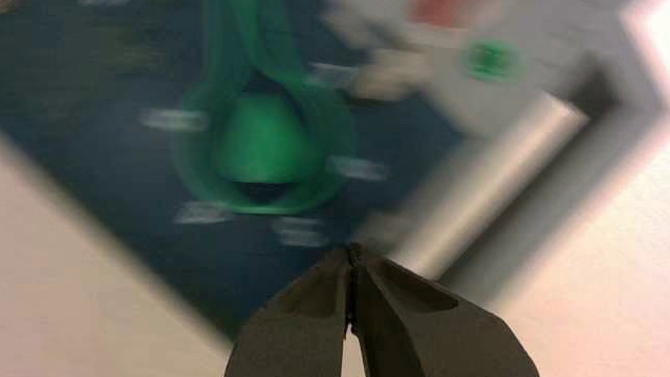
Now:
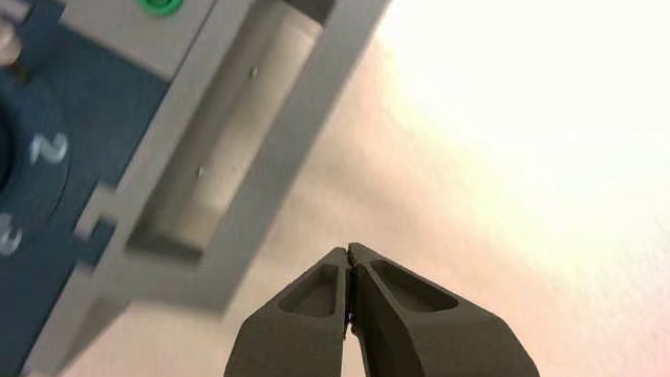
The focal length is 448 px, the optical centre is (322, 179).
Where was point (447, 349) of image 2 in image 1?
on the gripper
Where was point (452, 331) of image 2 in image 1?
on the gripper
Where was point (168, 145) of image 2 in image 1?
moved
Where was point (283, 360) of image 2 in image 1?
on the gripper
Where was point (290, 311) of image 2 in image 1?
on the gripper
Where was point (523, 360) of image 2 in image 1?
on the gripper
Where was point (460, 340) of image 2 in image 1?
on the gripper
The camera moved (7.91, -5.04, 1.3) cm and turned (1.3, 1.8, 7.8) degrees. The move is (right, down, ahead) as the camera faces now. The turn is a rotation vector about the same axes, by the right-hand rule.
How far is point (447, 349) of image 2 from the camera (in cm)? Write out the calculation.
In image 1: it moves with the camera, so can't triangulate
Estimated depth ≈ 7.5 cm
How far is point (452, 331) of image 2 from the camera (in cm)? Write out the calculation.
In image 1: it moves with the camera, so can't triangulate
Estimated depth ≈ 8.0 cm
